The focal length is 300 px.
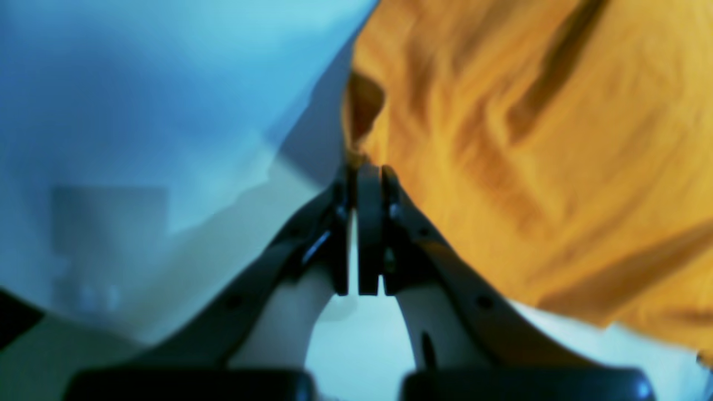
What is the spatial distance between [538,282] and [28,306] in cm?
30.8

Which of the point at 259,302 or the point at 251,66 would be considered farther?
the point at 251,66

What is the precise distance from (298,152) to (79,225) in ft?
0.396

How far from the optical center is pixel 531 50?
19.0 centimetres

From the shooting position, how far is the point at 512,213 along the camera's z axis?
0.198 m

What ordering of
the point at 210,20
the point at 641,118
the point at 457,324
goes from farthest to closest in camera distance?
the point at 641,118, the point at 210,20, the point at 457,324

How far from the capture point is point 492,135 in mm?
192

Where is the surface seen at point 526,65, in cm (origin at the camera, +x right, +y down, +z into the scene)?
(10.5, -8.9, 19.3)

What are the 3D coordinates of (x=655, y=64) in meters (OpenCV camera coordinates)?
(0.204, -0.097, 0.207)

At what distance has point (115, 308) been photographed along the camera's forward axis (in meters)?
0.168

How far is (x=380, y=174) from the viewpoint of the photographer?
0.112 m

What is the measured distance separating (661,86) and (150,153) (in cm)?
33.1

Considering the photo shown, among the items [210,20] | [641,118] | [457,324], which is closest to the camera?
[457,324]

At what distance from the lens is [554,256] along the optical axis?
20.8 cm

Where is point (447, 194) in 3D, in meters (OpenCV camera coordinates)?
(0.051, -0.006, 0.184)

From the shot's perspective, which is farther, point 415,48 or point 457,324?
point 415,48

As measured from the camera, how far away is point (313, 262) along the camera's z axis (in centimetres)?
8.4

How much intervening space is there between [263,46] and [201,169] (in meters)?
0.074

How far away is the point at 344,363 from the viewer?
0.195 meters

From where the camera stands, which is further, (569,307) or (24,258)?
(569,307)

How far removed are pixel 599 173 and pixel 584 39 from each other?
0.301 feet

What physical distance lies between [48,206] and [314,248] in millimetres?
165

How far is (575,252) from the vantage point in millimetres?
211
